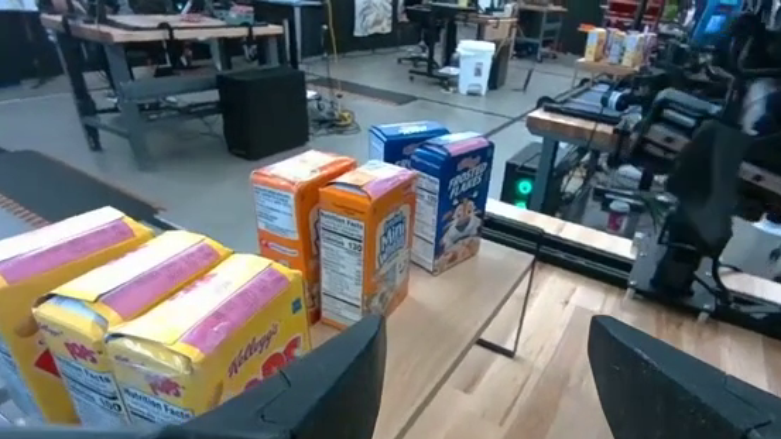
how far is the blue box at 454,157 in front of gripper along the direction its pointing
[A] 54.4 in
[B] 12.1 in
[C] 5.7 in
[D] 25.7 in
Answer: B
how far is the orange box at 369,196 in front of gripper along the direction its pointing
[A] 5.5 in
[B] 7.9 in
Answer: B
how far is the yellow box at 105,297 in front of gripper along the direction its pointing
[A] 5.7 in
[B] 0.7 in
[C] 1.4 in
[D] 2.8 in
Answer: D
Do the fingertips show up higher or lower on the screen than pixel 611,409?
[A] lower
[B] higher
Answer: B
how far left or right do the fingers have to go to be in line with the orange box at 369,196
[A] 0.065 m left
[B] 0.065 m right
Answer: A
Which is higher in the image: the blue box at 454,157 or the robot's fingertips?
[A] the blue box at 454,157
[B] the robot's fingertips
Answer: A
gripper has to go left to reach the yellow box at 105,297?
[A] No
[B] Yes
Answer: B
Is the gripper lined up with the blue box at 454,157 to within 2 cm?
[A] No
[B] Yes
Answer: B
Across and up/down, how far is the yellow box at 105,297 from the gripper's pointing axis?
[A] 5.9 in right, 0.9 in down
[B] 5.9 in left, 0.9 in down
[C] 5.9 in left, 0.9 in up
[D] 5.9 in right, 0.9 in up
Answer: B
